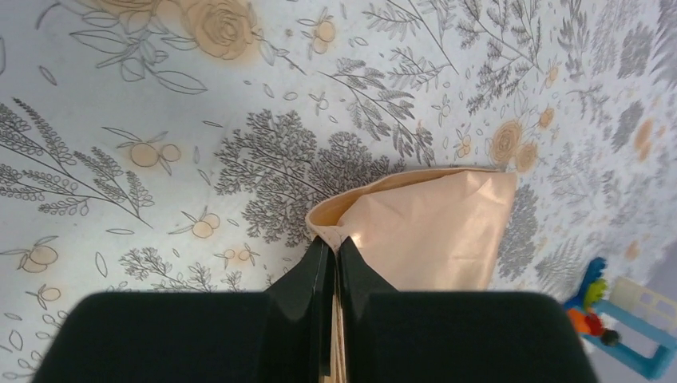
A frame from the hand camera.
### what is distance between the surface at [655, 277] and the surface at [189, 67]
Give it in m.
1.027

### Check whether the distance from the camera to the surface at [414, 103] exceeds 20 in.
no

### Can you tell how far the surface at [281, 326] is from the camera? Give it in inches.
1.8

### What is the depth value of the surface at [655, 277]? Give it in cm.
77.1

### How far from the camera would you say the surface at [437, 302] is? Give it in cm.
3.4

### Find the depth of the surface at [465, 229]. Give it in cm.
26.9

